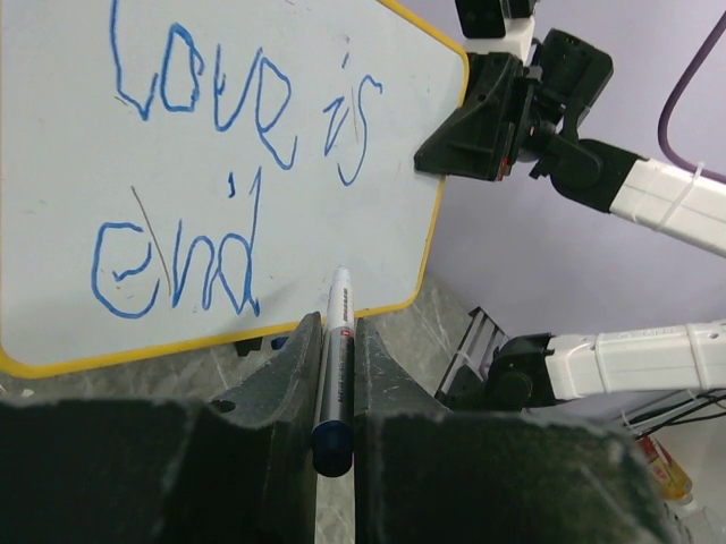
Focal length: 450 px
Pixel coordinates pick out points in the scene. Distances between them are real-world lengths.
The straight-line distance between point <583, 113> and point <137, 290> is 409 mm.
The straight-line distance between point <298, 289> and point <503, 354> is 302 mm.
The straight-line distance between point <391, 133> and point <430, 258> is 538 mm.
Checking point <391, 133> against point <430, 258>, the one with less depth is point <391, 133>.
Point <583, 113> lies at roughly 415 mm from the camera.
